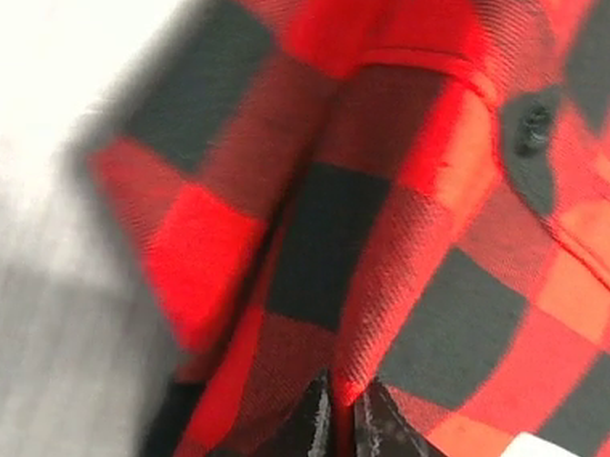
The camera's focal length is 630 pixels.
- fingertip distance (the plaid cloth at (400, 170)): 0.051 m
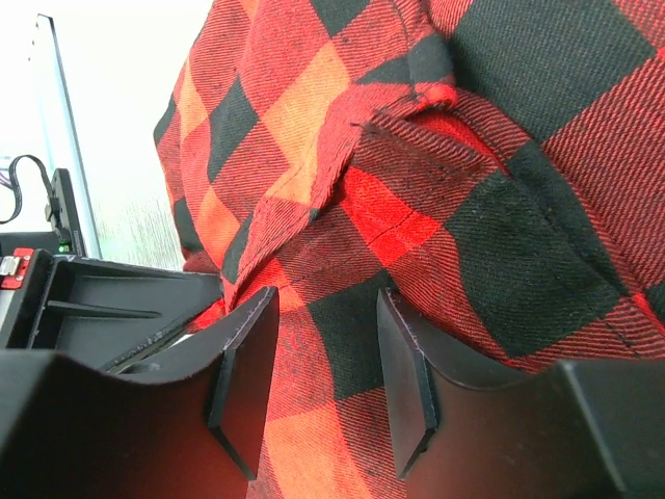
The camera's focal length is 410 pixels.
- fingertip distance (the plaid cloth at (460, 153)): 0.075 m
